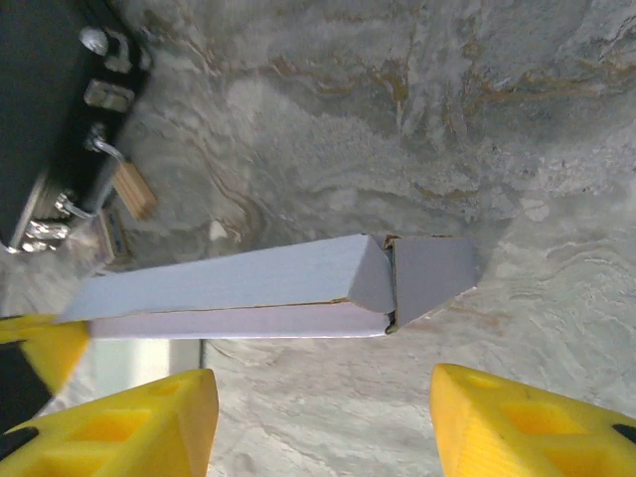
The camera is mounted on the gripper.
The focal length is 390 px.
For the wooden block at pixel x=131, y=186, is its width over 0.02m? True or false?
True
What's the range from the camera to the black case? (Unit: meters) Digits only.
0.352
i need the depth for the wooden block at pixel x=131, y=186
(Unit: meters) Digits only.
0.402
